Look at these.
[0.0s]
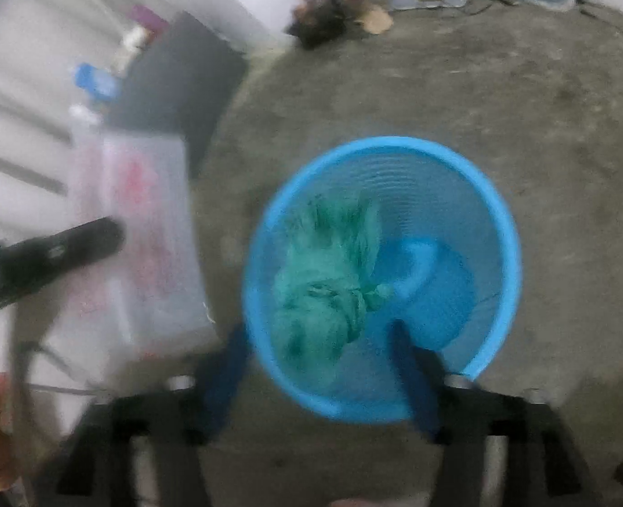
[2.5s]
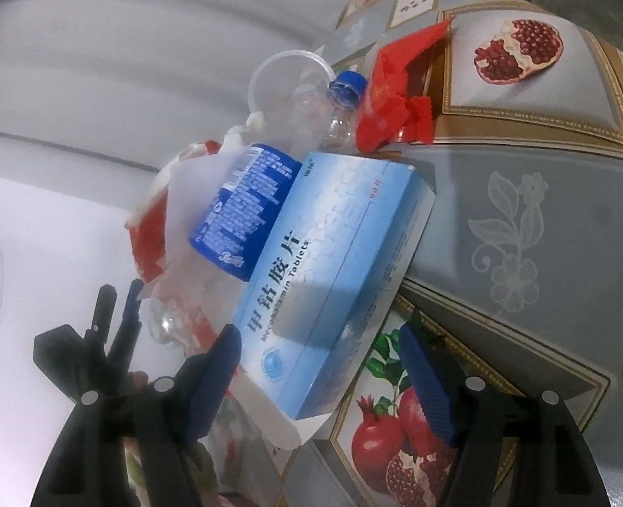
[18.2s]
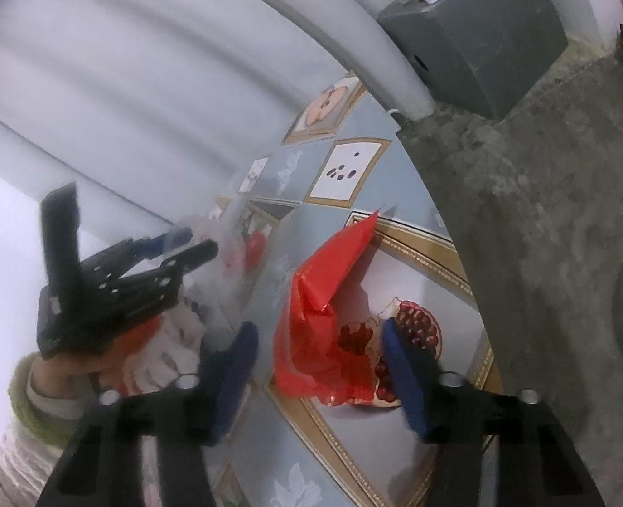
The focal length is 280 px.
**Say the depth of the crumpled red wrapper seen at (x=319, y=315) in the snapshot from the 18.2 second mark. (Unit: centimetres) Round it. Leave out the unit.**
12

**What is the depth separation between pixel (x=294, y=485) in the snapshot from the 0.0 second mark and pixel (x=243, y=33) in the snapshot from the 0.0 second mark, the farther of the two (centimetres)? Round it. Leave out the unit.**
38

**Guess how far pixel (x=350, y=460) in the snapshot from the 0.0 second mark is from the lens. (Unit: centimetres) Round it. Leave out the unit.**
37

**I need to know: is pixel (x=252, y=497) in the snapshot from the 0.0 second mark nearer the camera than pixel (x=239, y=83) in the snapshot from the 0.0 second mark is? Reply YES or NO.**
YES.

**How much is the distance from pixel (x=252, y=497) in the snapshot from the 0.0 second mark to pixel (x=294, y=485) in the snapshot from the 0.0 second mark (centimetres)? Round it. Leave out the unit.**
14

